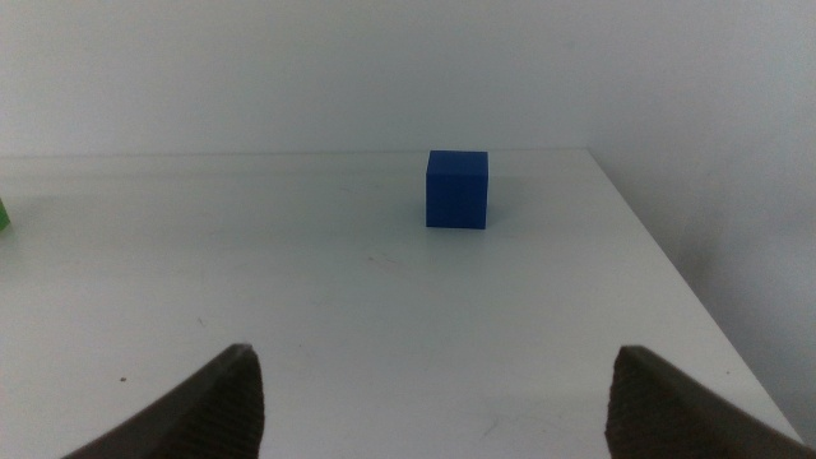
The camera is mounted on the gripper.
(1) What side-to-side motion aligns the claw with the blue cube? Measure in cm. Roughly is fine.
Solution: Right 3 cm.
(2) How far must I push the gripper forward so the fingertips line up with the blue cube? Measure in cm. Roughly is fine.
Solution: 36 cm.
